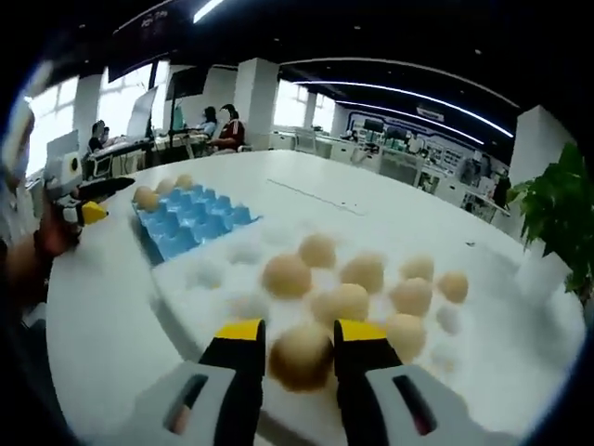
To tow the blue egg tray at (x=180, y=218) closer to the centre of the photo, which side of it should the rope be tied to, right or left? Right
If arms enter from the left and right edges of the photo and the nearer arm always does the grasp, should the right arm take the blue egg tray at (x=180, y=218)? No
